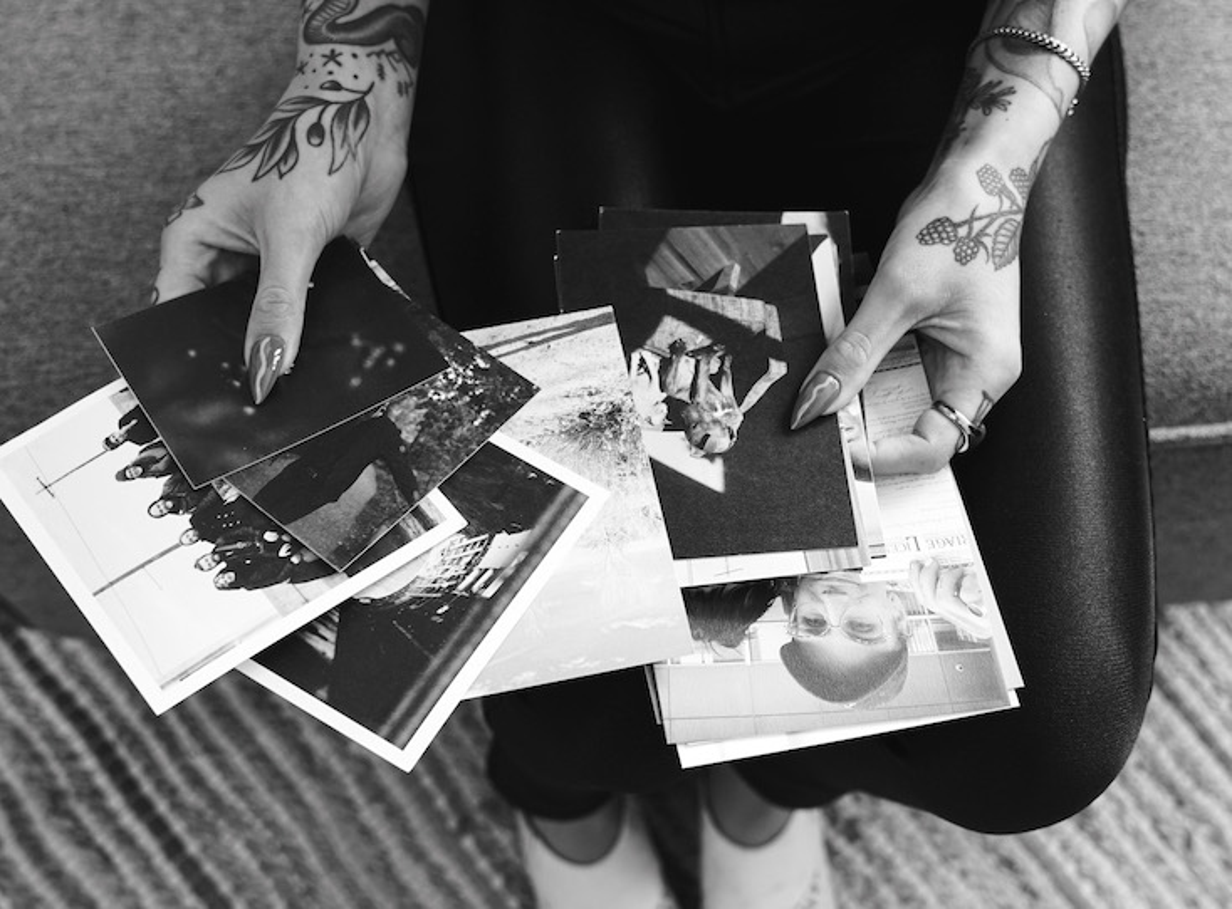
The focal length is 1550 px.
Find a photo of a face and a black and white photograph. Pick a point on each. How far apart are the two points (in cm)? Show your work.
Photo of a face: at (823, 658), depth: about 62.0 cm
Black and white photograph: at (628, 525), depth: about 62.4 cm
Offset in the image plane: about 9.4 cm
Depth offset = 62.4 - 62.0 = 0.4 cm
Straight-line distance = sqrt(offset in the image plane^2 + depth offset^2) = sqrt(9.4^2 + 0.4^2) = 9.4 cm
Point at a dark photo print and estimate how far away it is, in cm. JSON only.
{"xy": [302, 401], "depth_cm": 64.4}
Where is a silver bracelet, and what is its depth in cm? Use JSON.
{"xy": [1046, 46], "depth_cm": 68.7}
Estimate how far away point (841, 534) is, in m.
0.630
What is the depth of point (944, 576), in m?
0.645
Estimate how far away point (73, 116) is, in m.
0.821
